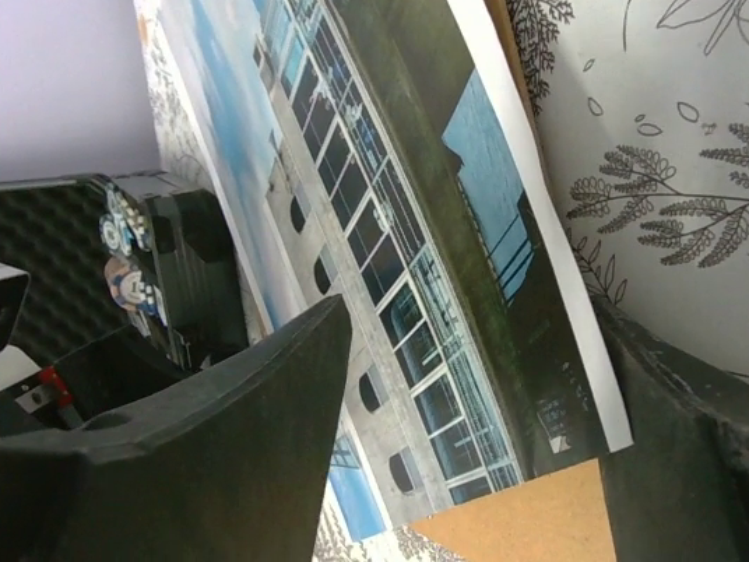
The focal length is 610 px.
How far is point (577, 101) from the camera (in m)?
0.142
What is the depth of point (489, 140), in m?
0.157
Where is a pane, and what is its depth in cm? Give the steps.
Location: (457, 456)
Edges: (447, 430), (464, 473)
Span in pixels = sqrt((464 - 447)^2 + (473 - 430)^2) = 46 px
True span ≈ 1.5 cm
Distance from the camera = focal length * true span / span in pixels = 610 * 1.5 / 46 = 19.9 cm
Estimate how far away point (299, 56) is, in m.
0.256
